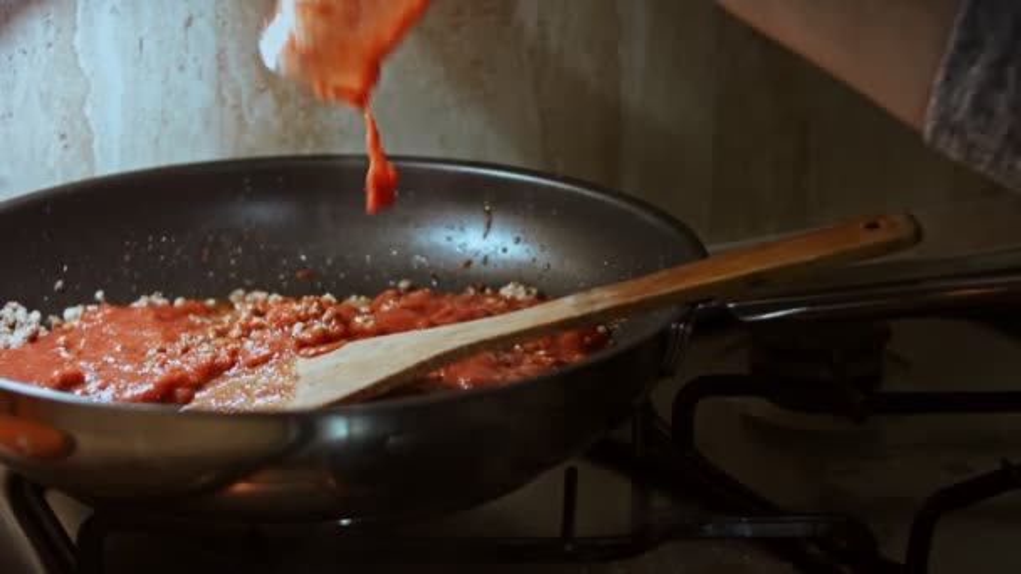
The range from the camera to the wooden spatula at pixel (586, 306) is 65.2 centimetres.
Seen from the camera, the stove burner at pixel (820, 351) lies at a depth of 81.6 centimetres.
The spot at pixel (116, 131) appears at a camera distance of 82.7 centimetres.
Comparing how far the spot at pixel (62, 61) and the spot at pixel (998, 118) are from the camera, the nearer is the spot at pixel (998, 118).
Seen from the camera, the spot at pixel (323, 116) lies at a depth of 86.0 centimetres.
